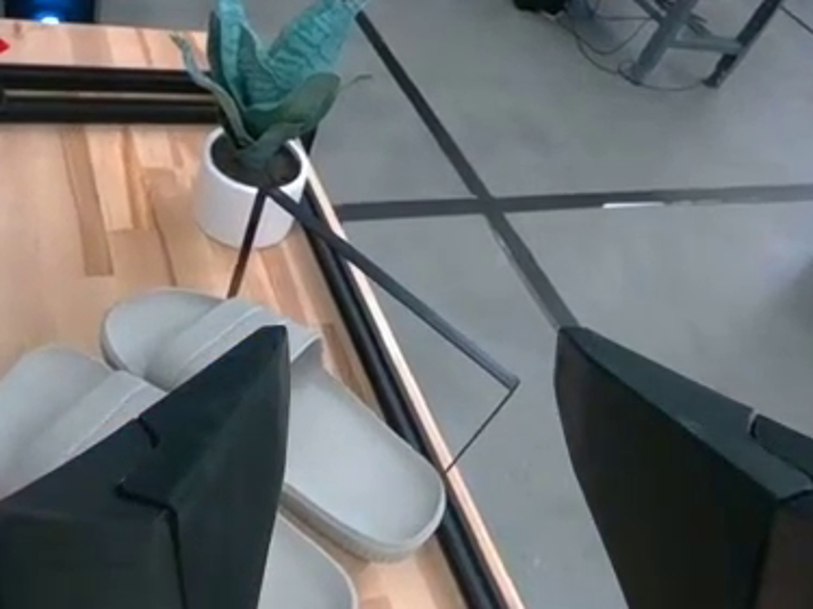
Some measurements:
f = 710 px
Compared with the jaws, the grey slide seen at <365, 488> is off to the left.
Along the tool axis, the grey slide seen at <365, 488> sits beyond the tool tip by 0.266 m.
